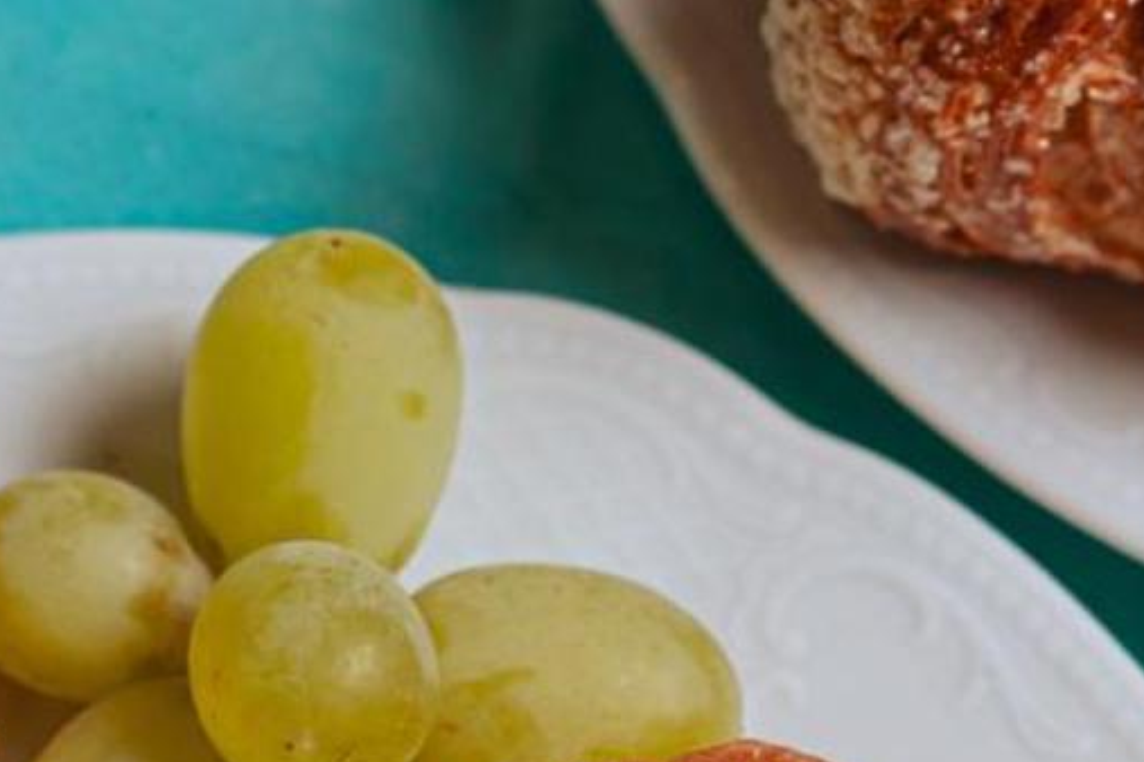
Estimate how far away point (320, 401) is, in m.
0.651
